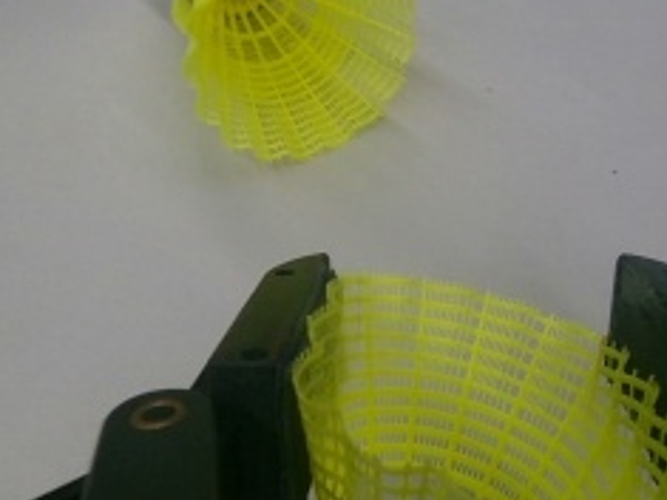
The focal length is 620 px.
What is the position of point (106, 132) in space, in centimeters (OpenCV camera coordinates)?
(-6.8, -3.6, 20.1)

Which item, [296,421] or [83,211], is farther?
[83,211]

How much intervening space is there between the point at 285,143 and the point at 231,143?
1.8cm

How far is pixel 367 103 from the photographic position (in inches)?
7.55

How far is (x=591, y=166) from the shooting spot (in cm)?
17.8

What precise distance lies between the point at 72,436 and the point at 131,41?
0.134 m

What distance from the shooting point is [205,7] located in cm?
18.1

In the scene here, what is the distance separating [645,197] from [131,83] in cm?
16.5

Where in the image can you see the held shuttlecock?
[486, 444]

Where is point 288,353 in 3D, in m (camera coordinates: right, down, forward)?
(-0.005, 0.012, 0.075)

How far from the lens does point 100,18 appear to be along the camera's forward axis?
9.01 inches

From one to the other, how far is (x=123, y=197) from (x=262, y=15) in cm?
7.1

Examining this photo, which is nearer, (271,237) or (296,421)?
(296,421)

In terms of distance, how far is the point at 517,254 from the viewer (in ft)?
0.543

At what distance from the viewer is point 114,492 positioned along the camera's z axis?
0.056m

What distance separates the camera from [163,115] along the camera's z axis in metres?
0.203

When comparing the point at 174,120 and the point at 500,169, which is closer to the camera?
the point at 500,169

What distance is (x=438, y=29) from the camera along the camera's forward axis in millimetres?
215
